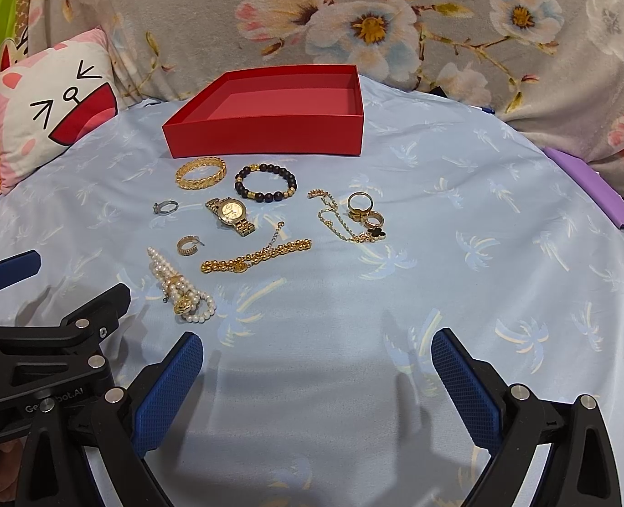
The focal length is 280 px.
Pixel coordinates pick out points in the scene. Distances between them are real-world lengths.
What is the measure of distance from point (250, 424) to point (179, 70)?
2.264ft

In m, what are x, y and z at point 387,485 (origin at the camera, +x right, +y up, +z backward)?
(0.033, -0.103, -0.091)

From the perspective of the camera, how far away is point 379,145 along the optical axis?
326mm

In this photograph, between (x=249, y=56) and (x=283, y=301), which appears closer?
(x=283, y=301)

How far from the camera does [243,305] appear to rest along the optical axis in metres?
0.164

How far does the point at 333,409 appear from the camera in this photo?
0.393 ft

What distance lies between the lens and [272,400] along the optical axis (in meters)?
0.123

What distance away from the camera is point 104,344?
13.6cm

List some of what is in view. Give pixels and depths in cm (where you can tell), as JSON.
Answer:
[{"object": "thin chain", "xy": [343, 227]}, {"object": "pearl bracelet", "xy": [179, 289]}, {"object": "empty red box", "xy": [266, 136], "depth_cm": 29.1}, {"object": "gold watch", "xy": [230, 213], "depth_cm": 21.3}, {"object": "gold chain", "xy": [255, 256]}]

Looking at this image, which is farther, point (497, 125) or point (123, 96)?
point (123, 96)

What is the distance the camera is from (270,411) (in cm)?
11.9

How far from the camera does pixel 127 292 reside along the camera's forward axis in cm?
13.3

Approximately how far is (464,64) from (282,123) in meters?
0.427

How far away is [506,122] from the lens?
0.439 metres

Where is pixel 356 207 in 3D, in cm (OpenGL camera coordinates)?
(3.8, 3.9, -23.7)

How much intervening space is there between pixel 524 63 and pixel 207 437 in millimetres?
704

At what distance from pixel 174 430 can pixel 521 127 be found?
697 millimetres

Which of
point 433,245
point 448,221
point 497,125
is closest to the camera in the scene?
point 433,245
